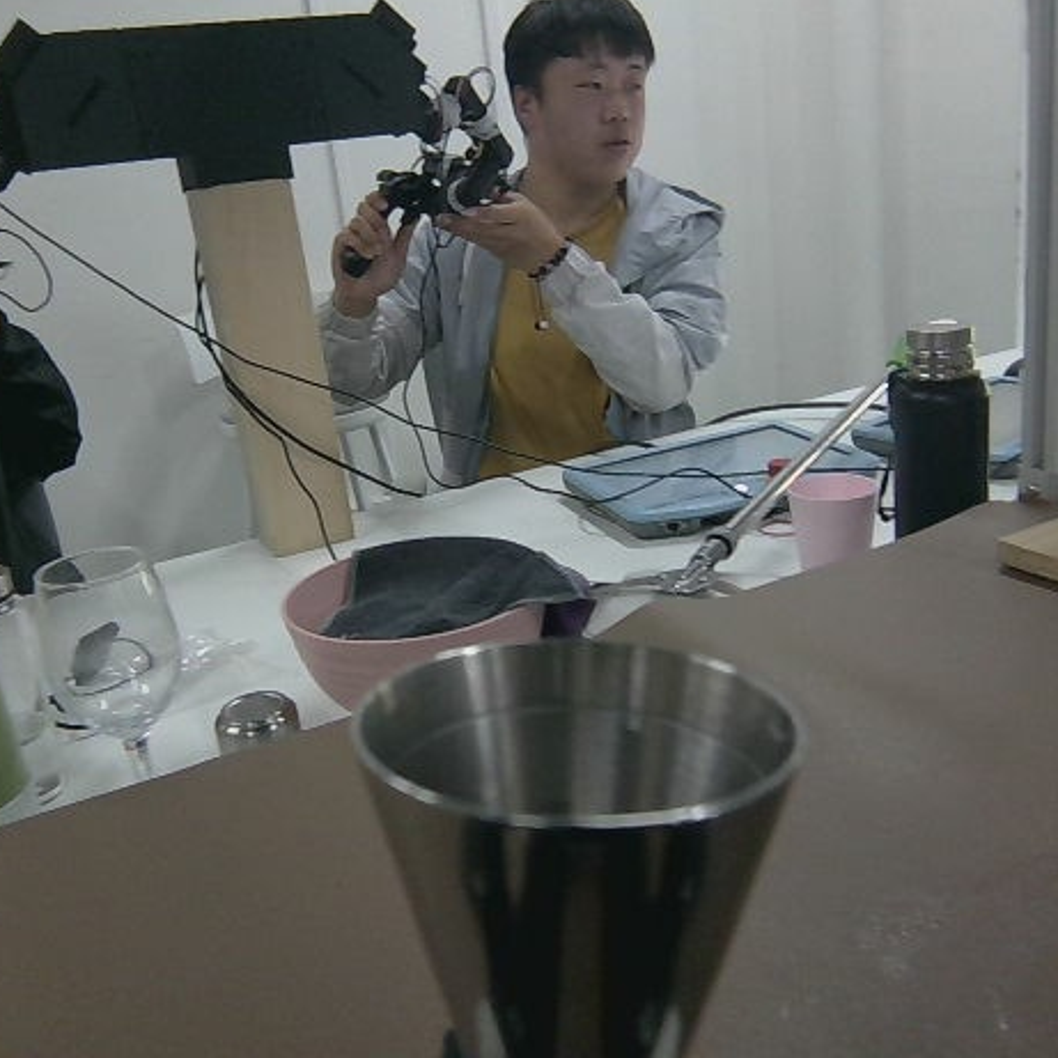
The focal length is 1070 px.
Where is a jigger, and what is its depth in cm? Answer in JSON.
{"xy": [579, 795], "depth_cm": 13.1}
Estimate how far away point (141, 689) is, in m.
0.603
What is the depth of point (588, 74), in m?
1.367
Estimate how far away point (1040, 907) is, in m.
0.384
